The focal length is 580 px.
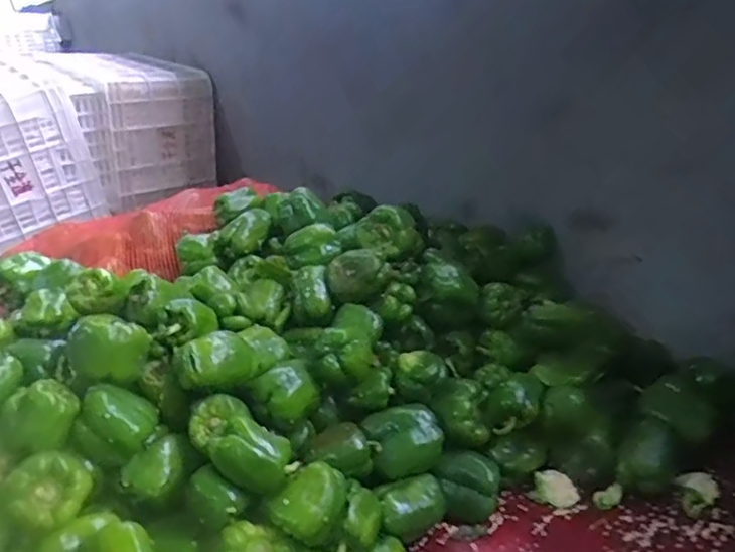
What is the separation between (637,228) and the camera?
71.2 centimetres

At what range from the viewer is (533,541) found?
26.02 inches

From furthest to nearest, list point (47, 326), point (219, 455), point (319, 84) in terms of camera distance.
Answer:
point (319, 84)
point (47, 326)
point (219, 455)

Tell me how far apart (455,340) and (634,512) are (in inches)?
11.52

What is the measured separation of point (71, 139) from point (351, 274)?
2.926 feet

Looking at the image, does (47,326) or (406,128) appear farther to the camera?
(406,128)

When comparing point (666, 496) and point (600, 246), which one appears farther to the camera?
point (600, 246)

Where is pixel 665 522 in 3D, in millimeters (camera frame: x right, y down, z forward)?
(338, 280, 664)

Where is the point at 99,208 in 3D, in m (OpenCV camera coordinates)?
(-0.653, -0.165, 1.420)

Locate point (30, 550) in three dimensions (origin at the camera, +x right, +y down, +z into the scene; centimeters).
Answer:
(-29.8, 24.3, 51.6)

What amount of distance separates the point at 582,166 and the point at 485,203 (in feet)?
0.953

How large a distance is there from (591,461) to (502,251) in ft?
1.392

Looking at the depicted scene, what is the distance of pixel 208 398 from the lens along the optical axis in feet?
2.106

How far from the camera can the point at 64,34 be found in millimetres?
2304

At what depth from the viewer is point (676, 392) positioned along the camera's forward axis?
0.763 meters

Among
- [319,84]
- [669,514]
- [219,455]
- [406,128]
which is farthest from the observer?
[319,84]

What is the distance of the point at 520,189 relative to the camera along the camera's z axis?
2.858 ft

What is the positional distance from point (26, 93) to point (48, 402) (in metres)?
0.914

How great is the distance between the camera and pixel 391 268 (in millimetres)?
802

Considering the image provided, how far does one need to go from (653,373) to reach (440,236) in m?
0.447

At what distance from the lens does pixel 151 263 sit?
950 mm

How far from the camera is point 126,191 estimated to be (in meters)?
1.514
